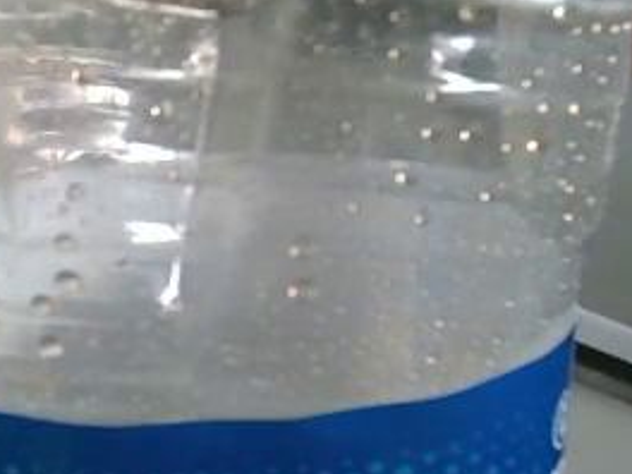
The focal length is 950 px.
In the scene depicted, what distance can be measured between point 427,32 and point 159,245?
0.021m

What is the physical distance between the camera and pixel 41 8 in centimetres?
5.8

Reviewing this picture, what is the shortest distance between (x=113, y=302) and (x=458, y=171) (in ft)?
0.075

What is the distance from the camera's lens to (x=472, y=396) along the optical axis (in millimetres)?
56

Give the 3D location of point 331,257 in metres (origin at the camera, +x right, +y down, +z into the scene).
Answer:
(0.001, 0.001, 0.057)

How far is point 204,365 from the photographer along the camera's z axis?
0.177 ft

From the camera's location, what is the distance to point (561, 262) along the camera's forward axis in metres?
0.063

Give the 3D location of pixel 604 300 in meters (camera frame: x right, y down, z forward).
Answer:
(0.239, 0.053, 0.828)

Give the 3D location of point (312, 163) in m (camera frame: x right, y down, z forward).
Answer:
(0.000, -0.004, 0.058)

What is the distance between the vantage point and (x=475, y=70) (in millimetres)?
60

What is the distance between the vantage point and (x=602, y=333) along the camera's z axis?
829 mm

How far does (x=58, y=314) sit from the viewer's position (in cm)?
5.4

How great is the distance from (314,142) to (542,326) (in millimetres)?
18

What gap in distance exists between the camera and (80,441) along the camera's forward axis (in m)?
0.052

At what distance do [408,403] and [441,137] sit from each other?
0.054ft

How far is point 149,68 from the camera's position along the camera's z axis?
2.28 inches
